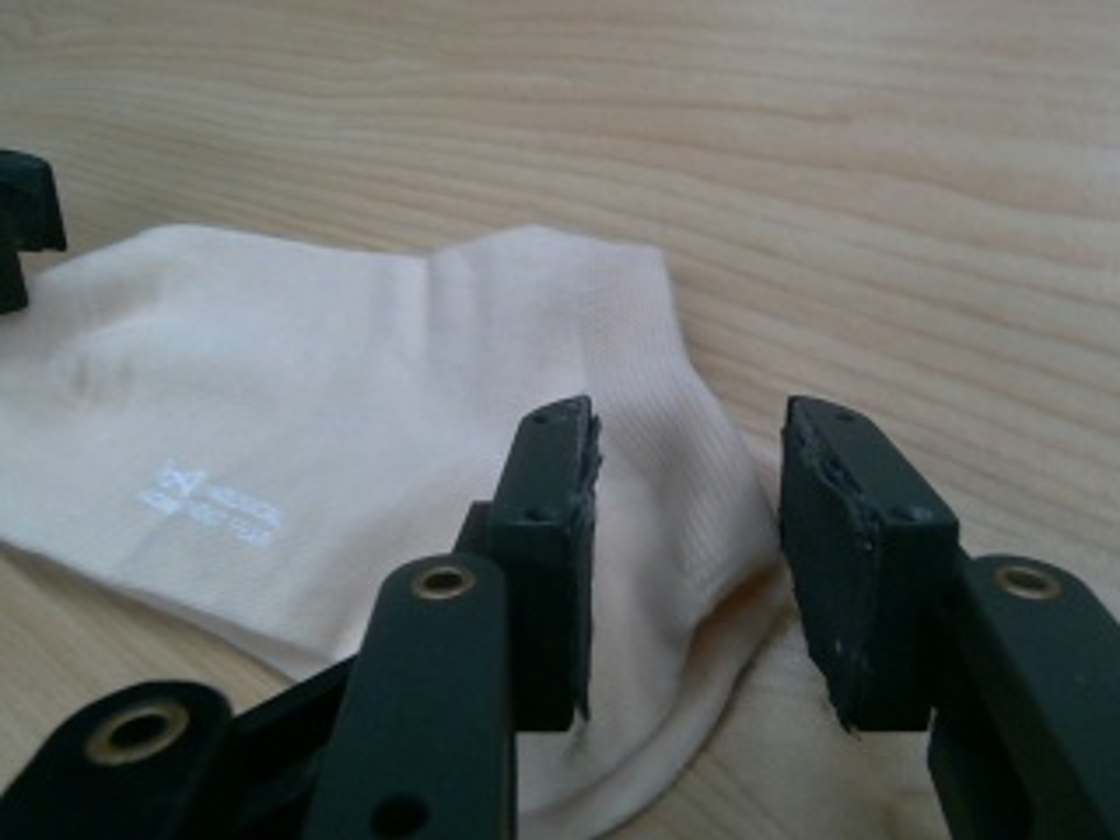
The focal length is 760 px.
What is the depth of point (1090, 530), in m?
0.11
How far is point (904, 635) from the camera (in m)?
0.07
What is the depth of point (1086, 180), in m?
0.14
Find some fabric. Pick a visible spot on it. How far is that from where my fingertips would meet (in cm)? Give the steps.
Where the fingertips would meet: at (688, 478), depth ≈ 11.2 cm
Fabric: at (218, 428), depth ≈ 15.0 cm
Ahead = object depth − fingertip depth = 15.0 − 11.2 = 3.8 cm
Right of the fingertips ≈ -9.0 cm
Down from the fingertips ≈ -0.7 cm
Total distance = √(ahead² + right² + down²) = √(3.8² + (-9.0)² + (-0.7)²) = 9.8 cm
